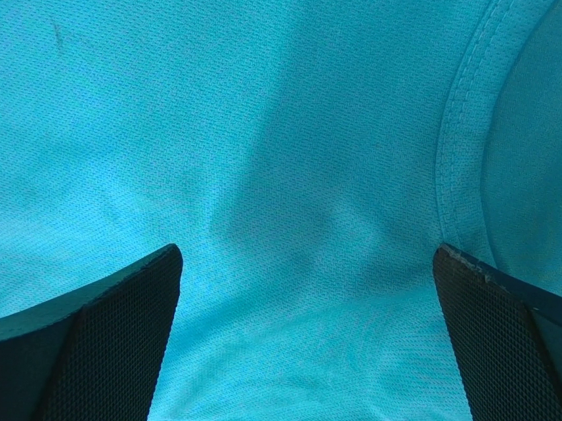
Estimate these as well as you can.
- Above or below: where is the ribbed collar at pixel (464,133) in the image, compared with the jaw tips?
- In the image, the ribbed collar at pixel (464,133) is above the jaw tips.
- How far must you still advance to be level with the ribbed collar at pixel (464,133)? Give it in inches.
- The ribbed collar at pixel (464,133) lies ahead of the gripper tips, along the gripper axis, by 0.7 inches.
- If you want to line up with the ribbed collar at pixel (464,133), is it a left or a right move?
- Compared with the jaws, the ribbed collar at pixel (464,133) is off to the right.
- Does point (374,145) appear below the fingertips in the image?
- No.
